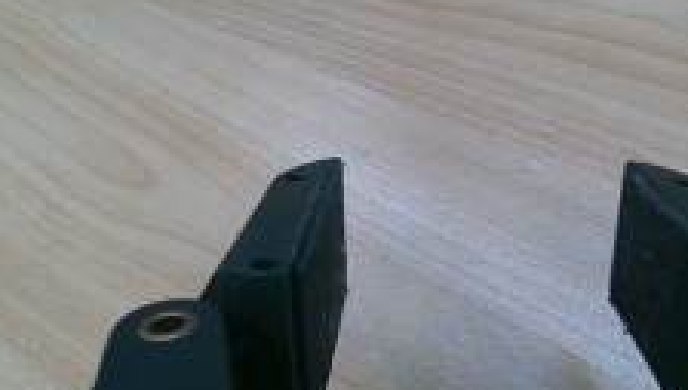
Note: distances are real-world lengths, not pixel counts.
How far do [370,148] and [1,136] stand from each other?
91 mm

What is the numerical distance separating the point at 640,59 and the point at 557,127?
0.100 ft

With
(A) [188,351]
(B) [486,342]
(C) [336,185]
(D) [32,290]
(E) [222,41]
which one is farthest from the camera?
(E) [222,41]

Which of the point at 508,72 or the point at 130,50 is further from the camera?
the point at 130,50

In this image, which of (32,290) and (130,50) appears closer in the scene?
(32,290)

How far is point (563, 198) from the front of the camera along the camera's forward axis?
137 mm

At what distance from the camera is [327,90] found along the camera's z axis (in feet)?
0.544

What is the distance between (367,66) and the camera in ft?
0.552

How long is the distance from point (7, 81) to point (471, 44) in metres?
0.121

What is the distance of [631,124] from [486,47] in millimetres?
41

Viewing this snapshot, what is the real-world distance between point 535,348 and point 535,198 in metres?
0.034

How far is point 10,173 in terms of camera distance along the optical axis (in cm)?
16.6

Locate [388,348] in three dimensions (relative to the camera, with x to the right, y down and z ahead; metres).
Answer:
(0.009, 0.029, 0.125)

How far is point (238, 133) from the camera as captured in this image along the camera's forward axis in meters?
0.162

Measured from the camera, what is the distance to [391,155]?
151 millimetres

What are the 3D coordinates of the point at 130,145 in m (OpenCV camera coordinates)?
(-0.050, -0.012, 0.165)

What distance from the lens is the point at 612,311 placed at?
0.121 meters

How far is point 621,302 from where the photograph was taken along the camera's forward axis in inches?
4.36

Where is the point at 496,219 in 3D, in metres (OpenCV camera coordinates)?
(0.032, 0.005, 0.137)

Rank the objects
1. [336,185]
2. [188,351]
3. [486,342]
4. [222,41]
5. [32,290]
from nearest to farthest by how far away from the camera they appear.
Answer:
1. [188,351]
2. [336,185]
3. [486,342]
4. [32,290]
5. [222,41]

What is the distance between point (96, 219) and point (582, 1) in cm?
13.1

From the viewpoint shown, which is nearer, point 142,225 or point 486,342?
point 486,342

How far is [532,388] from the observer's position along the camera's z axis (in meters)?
0.116
